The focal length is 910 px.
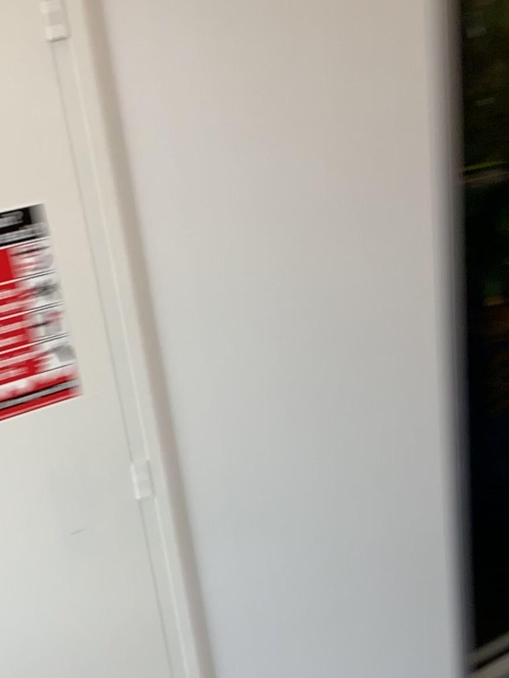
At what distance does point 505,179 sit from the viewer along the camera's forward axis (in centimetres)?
240

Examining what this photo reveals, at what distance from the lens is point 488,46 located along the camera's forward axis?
7.83 ft

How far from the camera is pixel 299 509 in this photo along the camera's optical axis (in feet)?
5.43

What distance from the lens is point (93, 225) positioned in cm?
131

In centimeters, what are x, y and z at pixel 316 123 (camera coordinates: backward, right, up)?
(-149, 10, 34)

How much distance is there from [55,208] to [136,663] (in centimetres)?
78

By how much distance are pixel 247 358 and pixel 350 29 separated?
55 cm

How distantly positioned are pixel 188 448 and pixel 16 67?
641 millimetres

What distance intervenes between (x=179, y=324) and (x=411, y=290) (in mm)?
473

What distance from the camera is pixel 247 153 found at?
4.71ft

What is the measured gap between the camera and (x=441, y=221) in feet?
5.55

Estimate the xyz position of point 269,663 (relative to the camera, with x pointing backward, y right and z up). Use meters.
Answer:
(-1.70, 0.03, -0.62)

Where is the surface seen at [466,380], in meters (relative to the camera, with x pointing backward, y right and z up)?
(-2.51, 0.58, -0.11)

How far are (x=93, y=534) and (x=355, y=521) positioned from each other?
55 centimetres

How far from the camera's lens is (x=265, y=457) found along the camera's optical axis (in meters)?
1.59

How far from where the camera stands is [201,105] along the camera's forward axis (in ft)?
4.51

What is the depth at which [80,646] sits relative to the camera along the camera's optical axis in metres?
1.45
